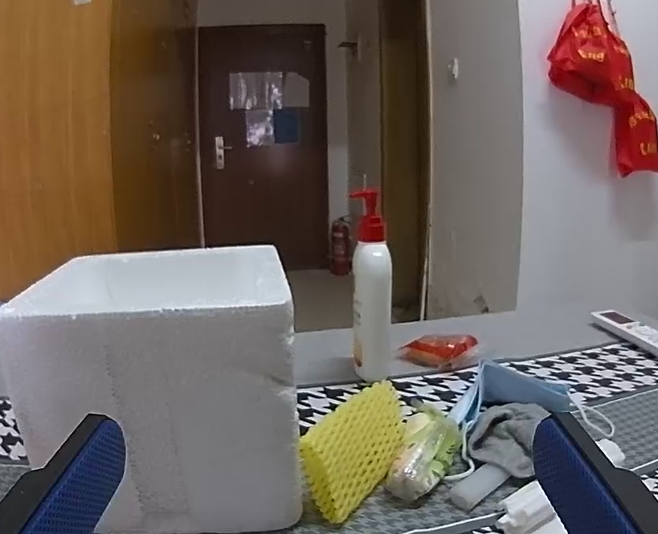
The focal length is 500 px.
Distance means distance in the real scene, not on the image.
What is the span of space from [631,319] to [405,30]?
2.616 metres

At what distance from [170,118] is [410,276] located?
1.730 m

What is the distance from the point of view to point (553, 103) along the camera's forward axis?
1431 mm

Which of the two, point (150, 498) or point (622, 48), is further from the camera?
point (622, 48)

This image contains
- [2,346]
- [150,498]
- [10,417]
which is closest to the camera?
[2,346]

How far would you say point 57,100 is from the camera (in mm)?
1289

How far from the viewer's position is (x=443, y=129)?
2075 mm

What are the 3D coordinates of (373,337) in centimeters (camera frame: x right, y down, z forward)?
(4.6, 7.2, 50.0)

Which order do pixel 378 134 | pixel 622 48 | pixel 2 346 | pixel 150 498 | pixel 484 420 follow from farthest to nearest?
pixel 378 134 → pixel 622 48 → pixel 484 420 → pixel 150 498 → pixel 2 346

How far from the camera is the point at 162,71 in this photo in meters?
2.218

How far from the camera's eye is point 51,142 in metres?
1.316

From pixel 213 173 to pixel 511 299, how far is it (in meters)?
2.881

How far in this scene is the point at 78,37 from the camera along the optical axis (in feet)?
4.119

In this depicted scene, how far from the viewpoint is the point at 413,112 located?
9.438 feet

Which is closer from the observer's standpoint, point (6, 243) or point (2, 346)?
point (2, 346)

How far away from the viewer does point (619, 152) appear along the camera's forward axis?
57.82 inches

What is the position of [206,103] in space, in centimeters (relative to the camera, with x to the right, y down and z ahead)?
(-97.7, -131.4, 373.4)

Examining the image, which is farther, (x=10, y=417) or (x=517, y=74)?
(x=517, y=74)

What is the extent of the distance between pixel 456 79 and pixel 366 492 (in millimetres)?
1874

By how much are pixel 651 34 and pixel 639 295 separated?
3.346 feet

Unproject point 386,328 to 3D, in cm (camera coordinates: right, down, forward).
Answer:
(5.8, 6.2, 50.2)

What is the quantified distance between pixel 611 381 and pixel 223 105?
12.350 ft

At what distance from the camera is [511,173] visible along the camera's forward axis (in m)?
1.546
